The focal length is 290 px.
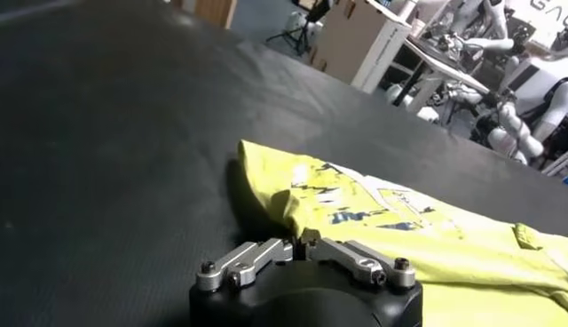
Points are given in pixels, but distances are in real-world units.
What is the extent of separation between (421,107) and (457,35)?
1486 millimetres

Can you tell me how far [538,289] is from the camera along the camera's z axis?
0.280 metres

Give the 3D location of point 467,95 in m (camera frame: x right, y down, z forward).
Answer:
(1.288, -0.485, 2.037)

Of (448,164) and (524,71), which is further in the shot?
(524,71)

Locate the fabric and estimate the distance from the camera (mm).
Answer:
(399, 222), 285 mm

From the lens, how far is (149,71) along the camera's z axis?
12.75 inches

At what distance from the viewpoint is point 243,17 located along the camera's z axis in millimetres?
3500

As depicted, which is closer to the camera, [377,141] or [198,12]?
[377,141]

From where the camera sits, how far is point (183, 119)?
0.286m

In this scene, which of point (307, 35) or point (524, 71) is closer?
point (524, 71)

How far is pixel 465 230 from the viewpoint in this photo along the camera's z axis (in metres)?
0.328

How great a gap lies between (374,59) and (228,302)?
117.6cm

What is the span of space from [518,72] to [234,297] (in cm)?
229.7

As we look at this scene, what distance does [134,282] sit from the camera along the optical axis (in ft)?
0.531

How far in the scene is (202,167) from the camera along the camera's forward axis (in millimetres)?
250

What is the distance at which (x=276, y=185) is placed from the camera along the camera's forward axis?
0.839 ft

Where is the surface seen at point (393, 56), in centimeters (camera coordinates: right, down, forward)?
(43.2, -42.7, 114.9)

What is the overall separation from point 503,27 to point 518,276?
2.768 m
